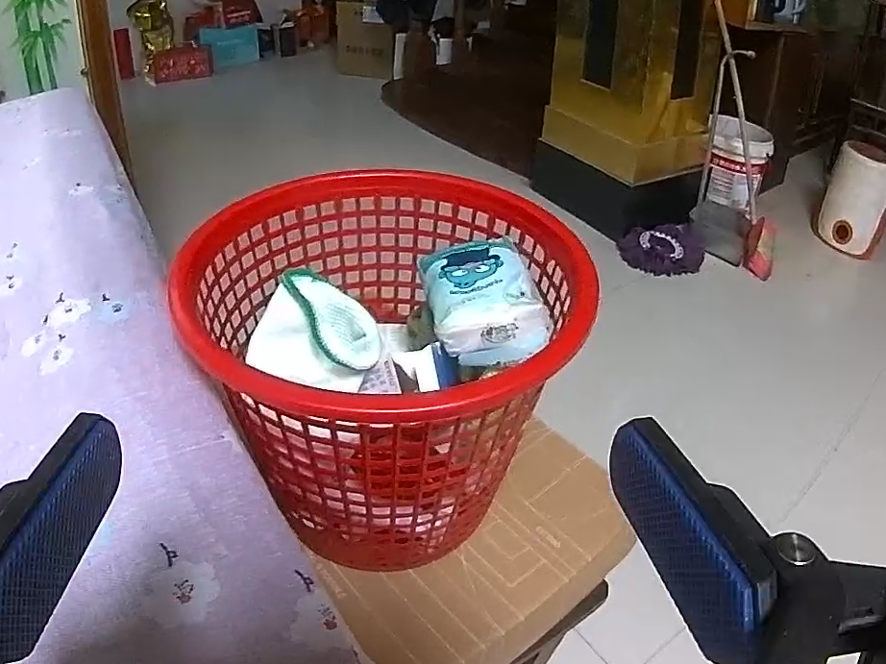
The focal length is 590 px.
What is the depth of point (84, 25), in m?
0.94
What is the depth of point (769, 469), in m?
1.02
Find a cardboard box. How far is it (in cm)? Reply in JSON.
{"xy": [511, 584], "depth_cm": 30.2}
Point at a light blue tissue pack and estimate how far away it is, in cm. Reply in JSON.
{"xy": [482, 301], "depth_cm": 26.9}
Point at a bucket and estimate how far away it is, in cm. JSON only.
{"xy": [739, 161], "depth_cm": 181.6}
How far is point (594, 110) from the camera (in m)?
1.84
